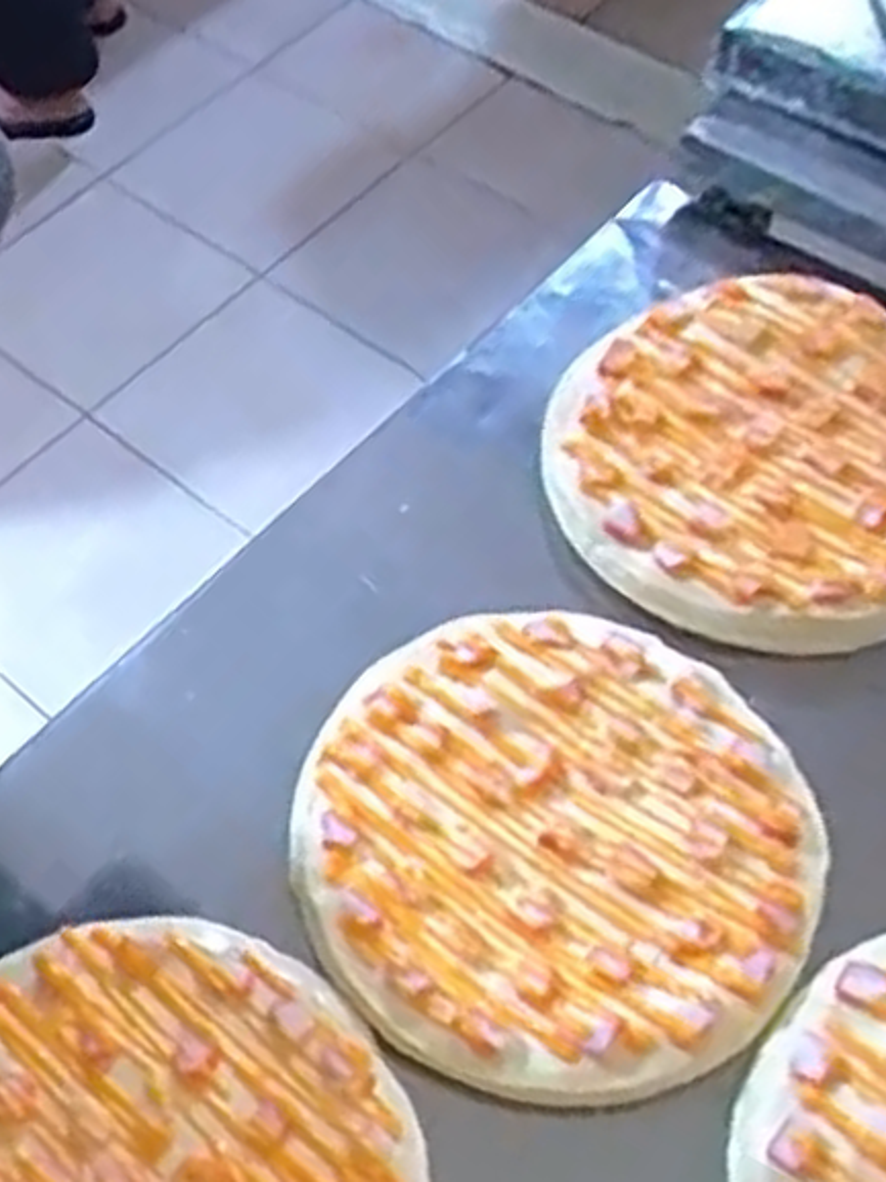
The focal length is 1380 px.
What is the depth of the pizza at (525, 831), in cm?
54.8
